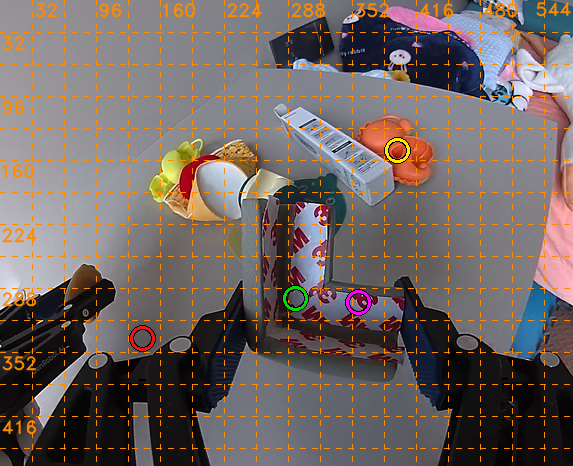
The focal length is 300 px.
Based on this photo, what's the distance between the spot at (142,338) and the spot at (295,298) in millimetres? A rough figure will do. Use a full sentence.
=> The straight-line distance between the spot at (142,338) and the spot at (295,298) is 166 mm.
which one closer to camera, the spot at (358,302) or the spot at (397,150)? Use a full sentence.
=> Comparing how far the spot at (358,302) and the spot at (397,150) are from the camera, the nearer is the spot at (358,302).
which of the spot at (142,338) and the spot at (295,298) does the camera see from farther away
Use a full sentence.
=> From the camera's viewpoint, the farther of the spot at (142,338) and the spot at (295,298) is the spot at (142,338).
